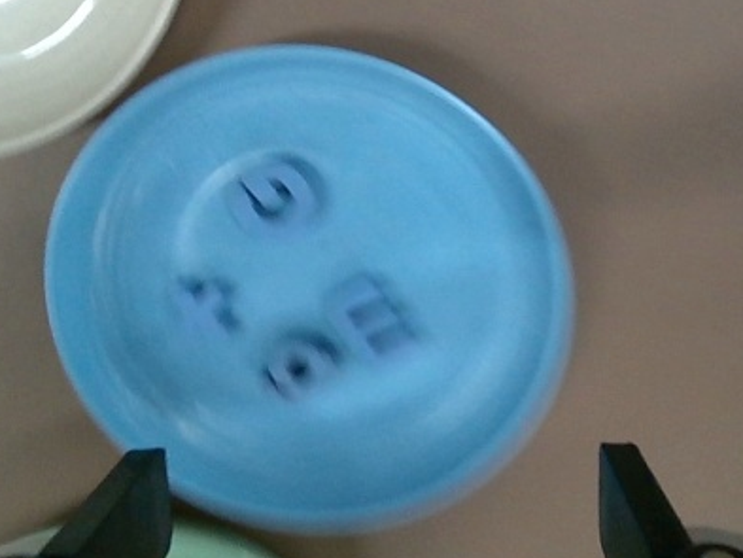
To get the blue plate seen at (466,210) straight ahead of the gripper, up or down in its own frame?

Up.

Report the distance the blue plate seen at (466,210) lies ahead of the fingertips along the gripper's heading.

132 millimetres.

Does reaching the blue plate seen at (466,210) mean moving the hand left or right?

Right.

